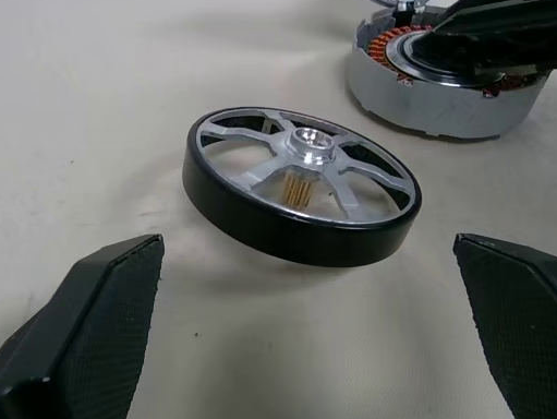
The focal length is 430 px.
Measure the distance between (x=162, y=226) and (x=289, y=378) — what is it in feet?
0.23

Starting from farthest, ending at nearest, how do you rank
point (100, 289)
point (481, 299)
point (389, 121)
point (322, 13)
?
point (322, 13) > point (389, 121) > point (481, 299) > point (100, 289)

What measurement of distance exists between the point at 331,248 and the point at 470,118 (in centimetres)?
11.0

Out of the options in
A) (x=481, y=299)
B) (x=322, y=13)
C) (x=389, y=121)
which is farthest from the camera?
(x=322, y=13)

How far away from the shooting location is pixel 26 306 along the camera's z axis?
0.13 metres

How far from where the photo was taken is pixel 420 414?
0.11 meters

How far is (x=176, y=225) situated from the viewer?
158mm

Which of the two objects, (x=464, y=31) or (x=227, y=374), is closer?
(x=227, y=374)

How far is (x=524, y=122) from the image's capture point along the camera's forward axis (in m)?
0.21

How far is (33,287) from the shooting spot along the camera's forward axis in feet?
0.45

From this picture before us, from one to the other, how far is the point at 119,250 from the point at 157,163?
0.10 meters

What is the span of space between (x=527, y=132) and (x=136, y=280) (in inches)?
7.93

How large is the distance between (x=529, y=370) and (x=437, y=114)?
13.8 cm

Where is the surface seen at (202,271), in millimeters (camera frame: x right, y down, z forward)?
(-26, 21, 145)

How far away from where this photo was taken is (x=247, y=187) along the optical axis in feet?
0.40

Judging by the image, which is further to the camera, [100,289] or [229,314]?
[229,314]

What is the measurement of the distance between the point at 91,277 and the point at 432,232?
12.5 centimetres

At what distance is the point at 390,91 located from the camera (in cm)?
19.4

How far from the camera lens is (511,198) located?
0.580 feet

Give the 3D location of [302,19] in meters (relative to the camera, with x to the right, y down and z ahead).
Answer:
(0.016, -0.128, 0.289)

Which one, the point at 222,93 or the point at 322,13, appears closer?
the point at 222,93

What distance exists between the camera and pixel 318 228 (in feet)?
0.38

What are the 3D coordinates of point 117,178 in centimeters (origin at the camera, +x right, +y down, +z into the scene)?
(-6.6, -1.3, 17.4)
